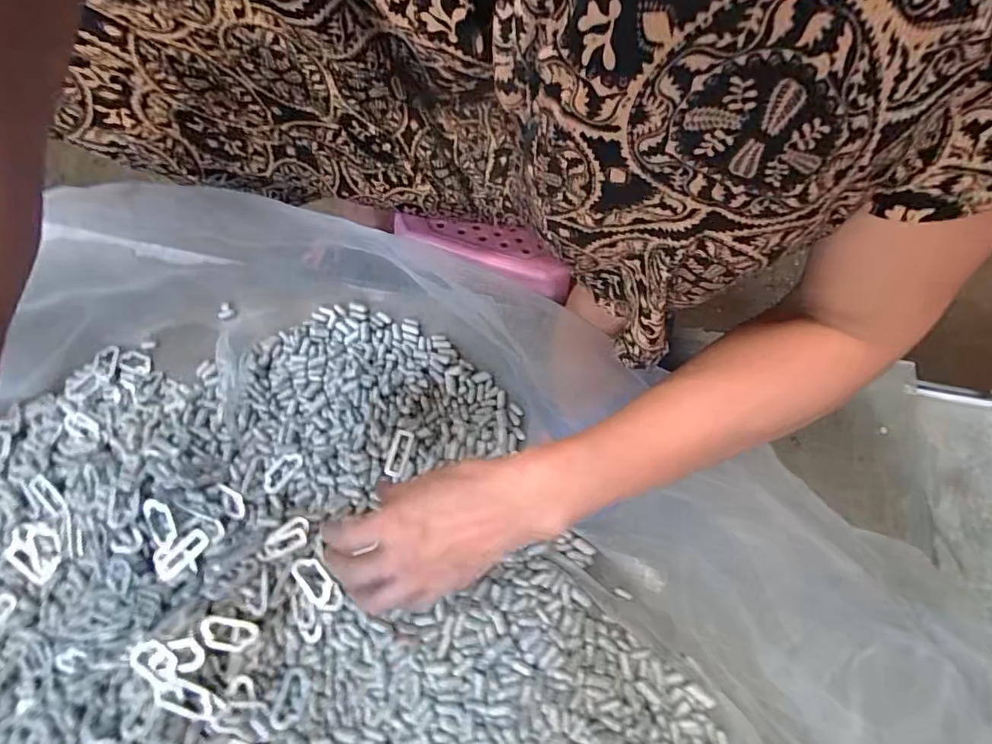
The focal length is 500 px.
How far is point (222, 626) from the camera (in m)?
0.374
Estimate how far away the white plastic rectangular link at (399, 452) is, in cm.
43.3
